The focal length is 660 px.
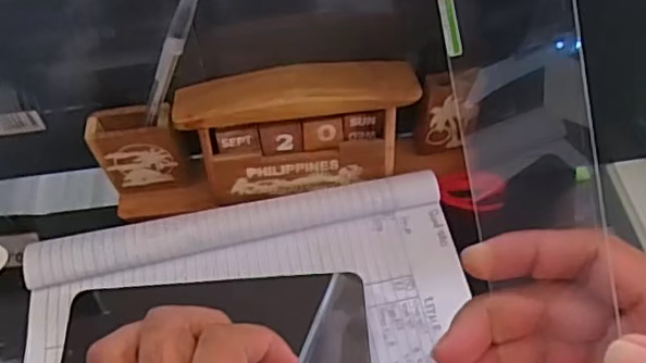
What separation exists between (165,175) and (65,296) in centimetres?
9.3

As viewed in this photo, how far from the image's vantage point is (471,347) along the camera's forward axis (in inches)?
10.02

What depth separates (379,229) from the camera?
0.40 m

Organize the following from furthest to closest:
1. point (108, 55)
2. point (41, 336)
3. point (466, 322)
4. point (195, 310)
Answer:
1. point (108, 55)
2. point (41, 336)
3. point (195, 310)
4. point (466, 322)

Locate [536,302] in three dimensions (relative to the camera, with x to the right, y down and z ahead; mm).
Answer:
(82, 47, 254)

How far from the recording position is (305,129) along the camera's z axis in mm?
391

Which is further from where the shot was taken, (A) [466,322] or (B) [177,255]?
(B) [177,255]

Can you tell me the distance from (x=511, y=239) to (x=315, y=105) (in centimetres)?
15.8

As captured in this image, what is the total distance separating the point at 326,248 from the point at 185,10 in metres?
0.16

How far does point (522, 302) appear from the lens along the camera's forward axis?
0.25m

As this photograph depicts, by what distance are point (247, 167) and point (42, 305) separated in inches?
5.60

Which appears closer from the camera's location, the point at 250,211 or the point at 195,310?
the point at 195,310

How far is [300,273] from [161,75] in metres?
0.14

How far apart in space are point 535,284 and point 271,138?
191 millimetres

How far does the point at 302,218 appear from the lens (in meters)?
0.40

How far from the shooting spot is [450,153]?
426mm

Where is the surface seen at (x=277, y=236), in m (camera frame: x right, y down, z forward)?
(-0.027, 0.033, 0.397)

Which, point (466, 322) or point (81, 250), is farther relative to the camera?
point (81, 250)

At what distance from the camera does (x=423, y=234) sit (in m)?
0.39

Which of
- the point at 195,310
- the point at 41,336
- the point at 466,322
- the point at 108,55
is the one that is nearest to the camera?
the point at 466,322

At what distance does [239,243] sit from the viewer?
1.291 feet

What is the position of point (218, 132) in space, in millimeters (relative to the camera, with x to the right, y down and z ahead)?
(-62, -29, 386)

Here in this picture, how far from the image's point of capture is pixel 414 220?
398mm
